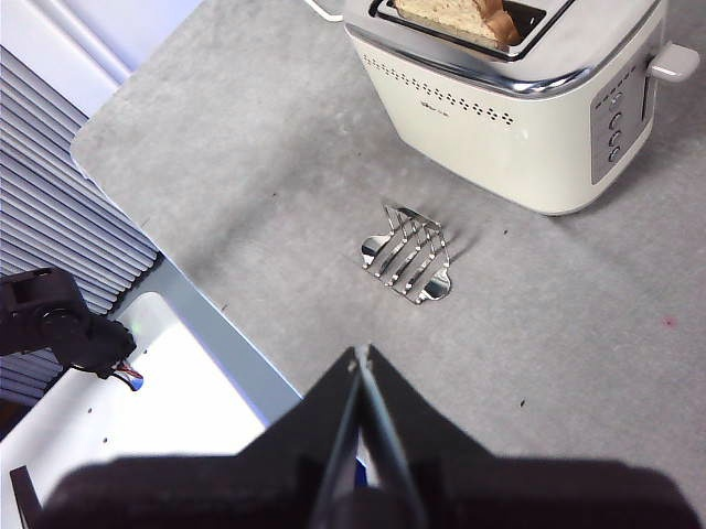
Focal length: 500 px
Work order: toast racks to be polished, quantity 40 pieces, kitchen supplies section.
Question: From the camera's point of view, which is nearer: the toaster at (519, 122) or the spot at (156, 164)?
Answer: The toaster at (519, 122)

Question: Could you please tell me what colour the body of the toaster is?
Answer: The toaster's body is cream.

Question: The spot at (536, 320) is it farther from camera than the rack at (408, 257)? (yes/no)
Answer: No

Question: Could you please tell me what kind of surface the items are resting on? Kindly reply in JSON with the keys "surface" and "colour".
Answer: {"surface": "flat tabletop or counter", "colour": "grey"}

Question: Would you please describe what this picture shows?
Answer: The picture shows a cream toaster with bread in its slot and a small metal rack on a grey surface, with dark gripper fingers at the bottom edge and part of another mechanical device at the left.

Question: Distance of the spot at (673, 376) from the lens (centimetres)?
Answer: 38.3 centimeters

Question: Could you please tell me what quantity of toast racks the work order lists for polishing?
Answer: The work order lists 40 pieces.

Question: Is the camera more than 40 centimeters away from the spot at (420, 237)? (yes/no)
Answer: Yes

